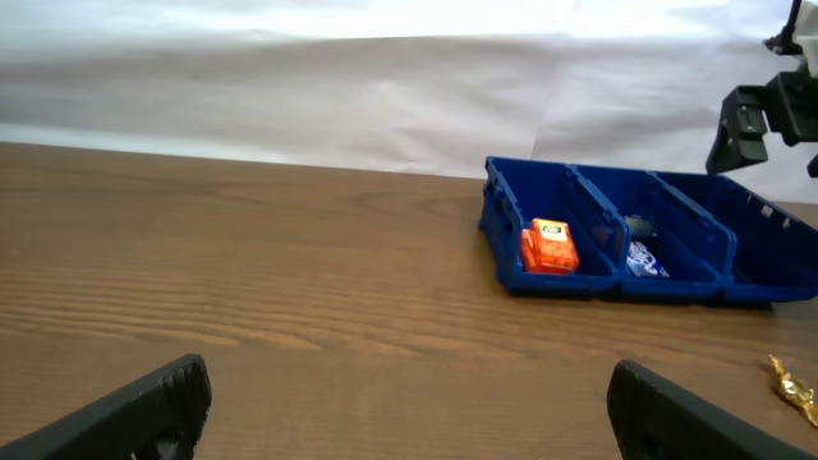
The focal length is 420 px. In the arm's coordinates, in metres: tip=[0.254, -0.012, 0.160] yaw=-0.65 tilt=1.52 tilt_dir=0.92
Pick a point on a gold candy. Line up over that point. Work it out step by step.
Gold candy: at (790, 387)
Spot straight below the gripper: below the picture
Offset right in the picture ≈ 0.304 m
Offset up in the picture ≈ 0.166 m
Picture right, in the arm's axes = (cos(yaw), sin(yaw)) = (cos(-0.65), sin(-0.65)) = (0.796, -0.605)
Picture up, in the arm's axes = (-sin(yaw), cos(yaw)) = (0.605, 0.796)
Move = offset right * picture right + offset up * picture up = 0.304 * (0.796, -0.605) + 0.166 * (0.605, 0.796) = (0.342, -0.052) m
New position = tip + move = (0.254, -0.012) + (0.342, -0.052) = (0.596, -0.064) m
Distance to move = sqrt(0.342^2 + (-0.052)^2) = 0.346 m
Lined up already (within 0.02 m)? 0.346 >= 0.02, so no
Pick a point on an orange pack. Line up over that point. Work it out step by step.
Orange pack: at (550, 251)
Spot straight below the gripper: below the picture
Offset right in the picture ≈ 0.136 m
Offset up in the picture ≈ 0.270 m
Picture right, in the arm's axes = (cos(yaw), sin(yaw)) = (cos(-0.65), sin(-0.65)) = (0.796, -0.605)
Picture up, in the arm's axes = (-sin(yaw), cos(yaw)) = (0.605, 0.796)
Move = offset right * picture right + offset up * picture up = 0.136 * (0.796, -0.605) + 0.270 * (0.605, 0.796) = (0.272, 0.133) m
New position = tip + move = (0.254, -0.012) + (0.272, 0.133) = (0.526, 0.121) m
Distance to move = sqrt(0.272^2 + 0.133^2) = 0.303 m
Lined up already (within 0.02 m)? 0.303 >= 0.02, so no
